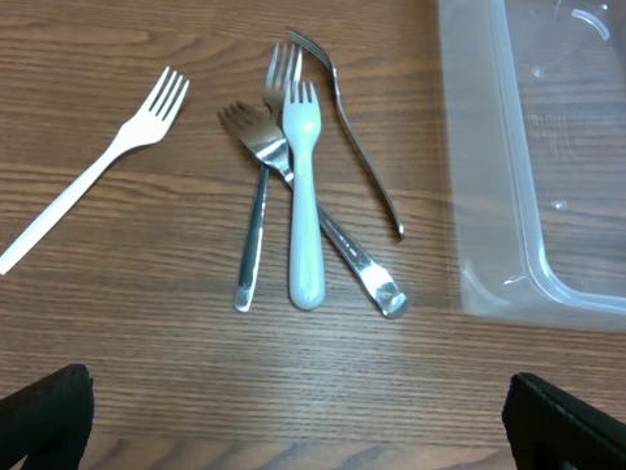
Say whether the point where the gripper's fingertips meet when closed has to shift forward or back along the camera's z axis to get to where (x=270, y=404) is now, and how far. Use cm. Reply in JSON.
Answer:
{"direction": "forward", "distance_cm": 14.6}

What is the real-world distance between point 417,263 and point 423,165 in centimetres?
7.5

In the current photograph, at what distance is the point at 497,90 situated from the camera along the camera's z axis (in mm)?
228

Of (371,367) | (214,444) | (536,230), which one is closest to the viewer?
(536,230)

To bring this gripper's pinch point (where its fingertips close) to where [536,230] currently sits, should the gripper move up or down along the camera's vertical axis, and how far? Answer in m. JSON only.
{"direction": "up", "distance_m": 0.036}

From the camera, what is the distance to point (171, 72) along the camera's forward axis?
31.3 cm

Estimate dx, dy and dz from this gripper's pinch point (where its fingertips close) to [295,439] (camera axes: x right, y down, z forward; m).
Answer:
(-0.006, 0.081, 0.142)

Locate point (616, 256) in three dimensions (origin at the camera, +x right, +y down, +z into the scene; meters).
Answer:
(0.215, 0.015, 0.303)

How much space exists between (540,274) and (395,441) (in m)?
0.127

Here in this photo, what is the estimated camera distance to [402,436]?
24.4 cm

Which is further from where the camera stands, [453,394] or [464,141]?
[464,141]

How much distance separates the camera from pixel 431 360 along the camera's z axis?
10.30 inches

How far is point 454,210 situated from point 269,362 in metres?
0.164

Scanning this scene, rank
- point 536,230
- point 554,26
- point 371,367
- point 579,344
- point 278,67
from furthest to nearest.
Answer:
point 554,26 > point 278,67 > point 579,344 > point 371,367 > point 536,230

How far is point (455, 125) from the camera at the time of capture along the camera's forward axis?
1.027 ft

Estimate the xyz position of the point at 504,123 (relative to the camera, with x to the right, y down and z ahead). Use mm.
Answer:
(97, -57, 217)

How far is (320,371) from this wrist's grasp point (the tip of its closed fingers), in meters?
0.163

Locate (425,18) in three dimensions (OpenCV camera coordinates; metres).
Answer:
(0.097, -0.185, 0.364)

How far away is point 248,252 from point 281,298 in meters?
0.036

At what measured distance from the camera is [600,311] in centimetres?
18.4

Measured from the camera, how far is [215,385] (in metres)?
0.241

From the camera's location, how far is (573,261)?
298 mm

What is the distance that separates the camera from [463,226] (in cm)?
29.3

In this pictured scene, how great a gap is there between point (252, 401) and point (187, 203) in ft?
0.431

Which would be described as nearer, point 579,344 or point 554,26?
point 579,344

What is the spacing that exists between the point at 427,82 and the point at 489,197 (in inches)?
5.41

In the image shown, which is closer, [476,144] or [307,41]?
[476,144]
